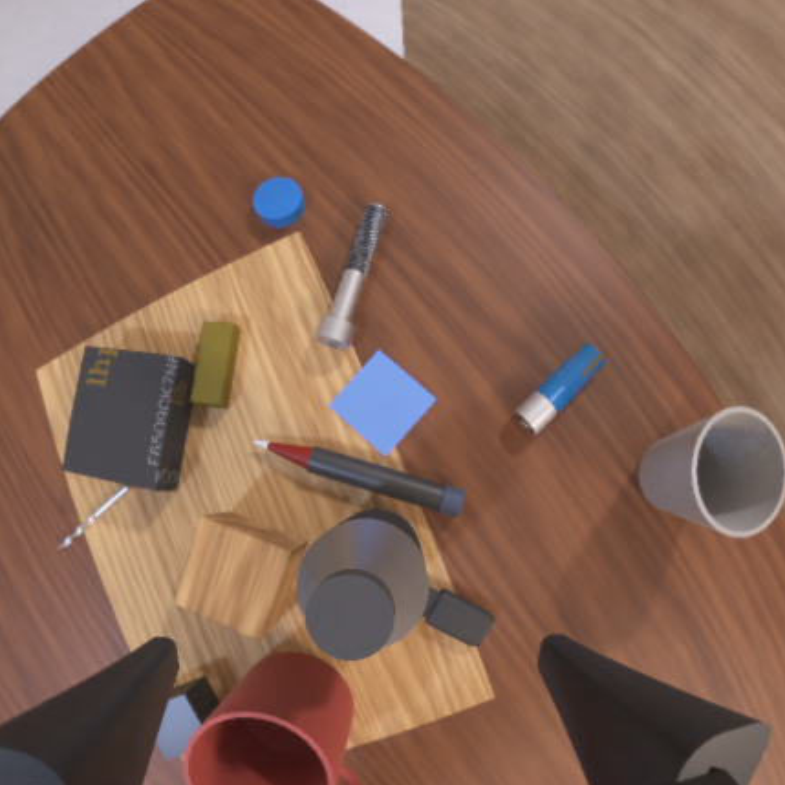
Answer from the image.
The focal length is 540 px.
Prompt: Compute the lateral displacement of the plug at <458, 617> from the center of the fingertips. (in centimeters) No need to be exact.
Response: Roughly 8 centimeters right.

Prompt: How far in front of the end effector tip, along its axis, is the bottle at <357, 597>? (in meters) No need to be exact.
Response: 0.04 meters or so.

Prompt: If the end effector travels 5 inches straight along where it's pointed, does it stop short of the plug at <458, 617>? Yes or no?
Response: Yes

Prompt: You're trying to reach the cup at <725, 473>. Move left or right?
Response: Right, as far as I can tell.

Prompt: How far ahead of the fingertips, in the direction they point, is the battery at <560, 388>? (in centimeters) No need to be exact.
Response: 20 centimeters.

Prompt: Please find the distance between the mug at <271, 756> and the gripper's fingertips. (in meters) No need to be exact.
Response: Around 0.27 meters, I'd say.

